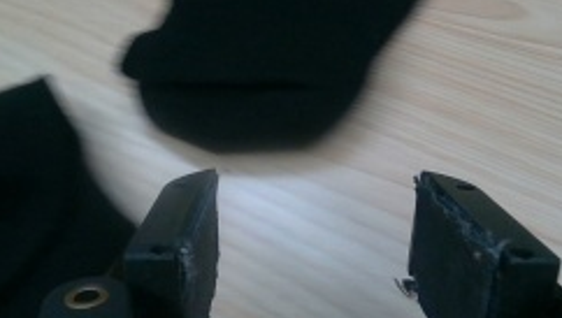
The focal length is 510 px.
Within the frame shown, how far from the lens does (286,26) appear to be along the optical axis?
0.182 metres

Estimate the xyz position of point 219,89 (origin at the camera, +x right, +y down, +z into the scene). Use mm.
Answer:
(-21, -24, 174)

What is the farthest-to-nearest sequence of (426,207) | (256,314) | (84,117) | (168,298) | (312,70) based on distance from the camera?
(84,117) → (312,70) → (256,314) → (426,207) → (168,298)

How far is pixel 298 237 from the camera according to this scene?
164 millimetres

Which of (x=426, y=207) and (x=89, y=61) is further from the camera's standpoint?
(x=89, y=61)

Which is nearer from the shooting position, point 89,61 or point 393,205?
point 393,205

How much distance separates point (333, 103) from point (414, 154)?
0.036 m

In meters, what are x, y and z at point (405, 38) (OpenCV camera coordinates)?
(0.051, -0.049, 0.211)

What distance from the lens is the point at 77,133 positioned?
0.617 feet

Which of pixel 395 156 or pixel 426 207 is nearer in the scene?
pixel 426 207

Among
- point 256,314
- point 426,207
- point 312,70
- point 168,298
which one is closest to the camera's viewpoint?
point 168,298

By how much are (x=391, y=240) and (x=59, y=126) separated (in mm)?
122

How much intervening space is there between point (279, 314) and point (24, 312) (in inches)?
3.05

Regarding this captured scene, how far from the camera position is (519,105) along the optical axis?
7.48 inches

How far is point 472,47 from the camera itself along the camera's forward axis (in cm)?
20.7

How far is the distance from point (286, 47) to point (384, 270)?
0.082 meters

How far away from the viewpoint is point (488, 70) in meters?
0.200

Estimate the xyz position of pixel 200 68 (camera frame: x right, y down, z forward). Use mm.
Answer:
(-28, -31, 178)

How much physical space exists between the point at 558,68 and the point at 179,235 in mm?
180

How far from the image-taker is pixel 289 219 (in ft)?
0.552

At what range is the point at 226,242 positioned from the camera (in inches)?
6.47

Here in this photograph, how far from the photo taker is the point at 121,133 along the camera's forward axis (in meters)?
0.191

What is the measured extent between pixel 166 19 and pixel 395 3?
3.83 inches
